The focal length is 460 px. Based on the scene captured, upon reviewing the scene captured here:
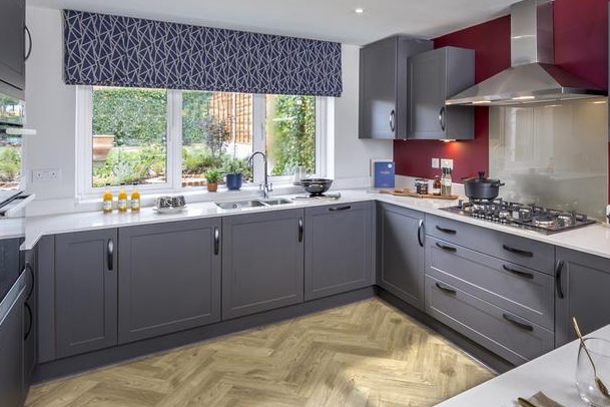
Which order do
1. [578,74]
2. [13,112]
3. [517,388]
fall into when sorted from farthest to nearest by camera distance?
[578,74], [13,112], [517,388]

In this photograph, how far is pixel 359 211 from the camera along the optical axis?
3950 millimetres

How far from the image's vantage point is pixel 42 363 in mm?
2963

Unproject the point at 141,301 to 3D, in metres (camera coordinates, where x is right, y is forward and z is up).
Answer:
(-1.05, 3.19, -0.64)

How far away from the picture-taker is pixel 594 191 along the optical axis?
278cm

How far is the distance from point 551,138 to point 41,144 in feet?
11.8

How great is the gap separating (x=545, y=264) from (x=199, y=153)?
2910mm

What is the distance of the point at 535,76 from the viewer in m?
2.71

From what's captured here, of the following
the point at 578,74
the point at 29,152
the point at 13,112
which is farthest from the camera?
the point at 29,152

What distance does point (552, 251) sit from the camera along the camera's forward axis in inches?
92.9

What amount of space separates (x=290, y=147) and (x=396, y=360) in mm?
2305

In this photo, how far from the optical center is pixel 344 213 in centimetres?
388

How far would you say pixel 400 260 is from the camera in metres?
3.74

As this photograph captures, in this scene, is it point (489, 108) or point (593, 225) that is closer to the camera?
point (593, 225)

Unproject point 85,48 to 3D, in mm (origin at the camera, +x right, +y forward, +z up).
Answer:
(-1538, 3524, 1108)

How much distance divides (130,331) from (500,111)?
3.10 m

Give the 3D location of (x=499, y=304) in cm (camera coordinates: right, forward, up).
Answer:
(122, 275, -63)

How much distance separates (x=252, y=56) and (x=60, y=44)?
1.39m

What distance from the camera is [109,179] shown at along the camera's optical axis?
3856 millimetres

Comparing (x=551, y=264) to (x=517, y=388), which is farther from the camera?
(x=551, y=264)

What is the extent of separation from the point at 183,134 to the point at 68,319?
5.61ft

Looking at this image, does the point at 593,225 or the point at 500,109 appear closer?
the point at 593,225

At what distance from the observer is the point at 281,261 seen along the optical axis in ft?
12.0
